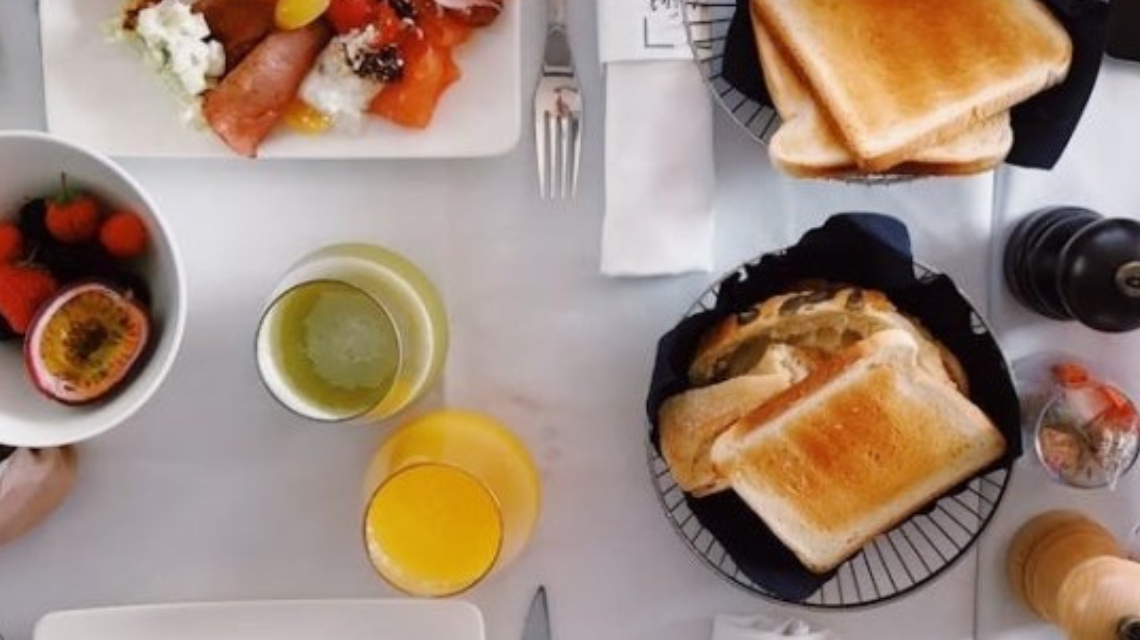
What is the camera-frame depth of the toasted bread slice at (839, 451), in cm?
103.3
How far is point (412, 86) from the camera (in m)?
1.028
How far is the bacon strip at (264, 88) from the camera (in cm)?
101.7
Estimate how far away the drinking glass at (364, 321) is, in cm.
102.3
